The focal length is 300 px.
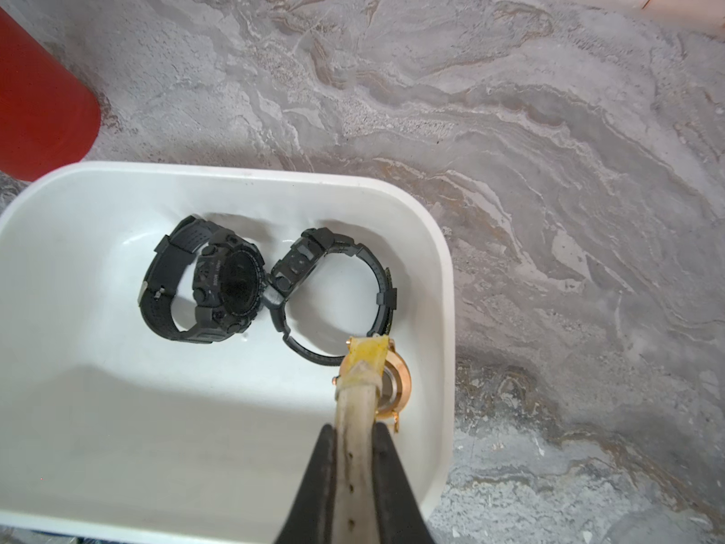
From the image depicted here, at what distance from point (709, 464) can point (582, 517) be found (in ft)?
0.281

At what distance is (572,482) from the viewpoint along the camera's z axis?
192mm

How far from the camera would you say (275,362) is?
20.5cm

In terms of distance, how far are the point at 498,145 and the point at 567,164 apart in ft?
0.176

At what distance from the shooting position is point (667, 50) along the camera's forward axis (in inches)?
10.26

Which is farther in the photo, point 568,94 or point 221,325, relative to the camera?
point 568,94

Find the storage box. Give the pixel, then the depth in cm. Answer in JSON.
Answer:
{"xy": [127, 424], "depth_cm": 18.7}

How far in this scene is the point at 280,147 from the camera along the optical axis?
0.798 ft

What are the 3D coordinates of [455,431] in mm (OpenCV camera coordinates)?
(59, 96, 198)

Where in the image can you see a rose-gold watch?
(391, 381)

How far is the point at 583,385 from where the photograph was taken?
0.203m

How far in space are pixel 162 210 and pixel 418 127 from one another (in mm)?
199

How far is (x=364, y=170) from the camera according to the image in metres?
0.237

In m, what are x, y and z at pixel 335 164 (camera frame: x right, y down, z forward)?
(-0.022, -0.079, 0.239)

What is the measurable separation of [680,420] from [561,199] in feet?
0.499

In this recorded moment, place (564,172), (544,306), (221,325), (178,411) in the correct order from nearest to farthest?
(221,325), (178,411), (544,306), (564,172)

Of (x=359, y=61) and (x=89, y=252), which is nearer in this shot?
(x=89, y=252)

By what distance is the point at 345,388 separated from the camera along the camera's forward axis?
0.106 metres

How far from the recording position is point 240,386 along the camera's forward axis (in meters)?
0.201
